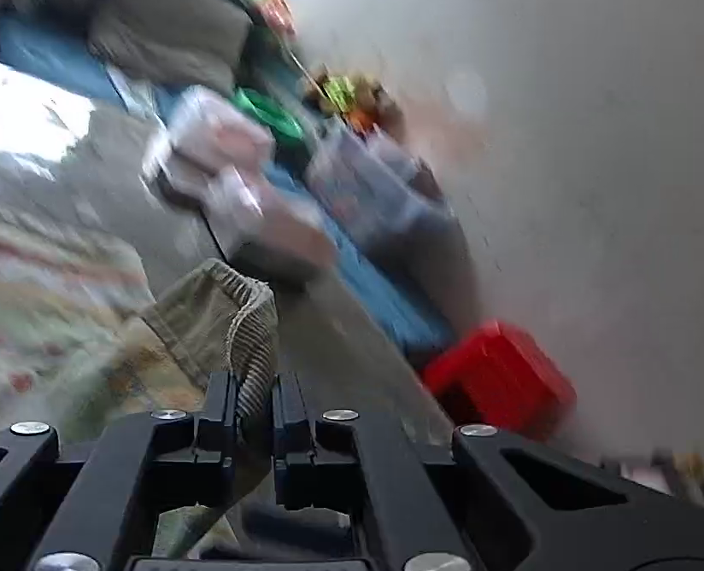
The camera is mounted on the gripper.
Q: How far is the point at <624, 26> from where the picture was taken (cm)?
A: approximately 180.0 centimeters
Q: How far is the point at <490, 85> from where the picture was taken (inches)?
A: approximately 81.6 inches
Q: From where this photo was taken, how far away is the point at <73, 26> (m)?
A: approximately 1.836 meters
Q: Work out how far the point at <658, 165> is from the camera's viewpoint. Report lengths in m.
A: approximately 1.723 meters
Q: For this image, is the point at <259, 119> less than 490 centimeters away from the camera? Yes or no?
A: yes
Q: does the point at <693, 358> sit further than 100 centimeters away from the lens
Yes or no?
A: yes
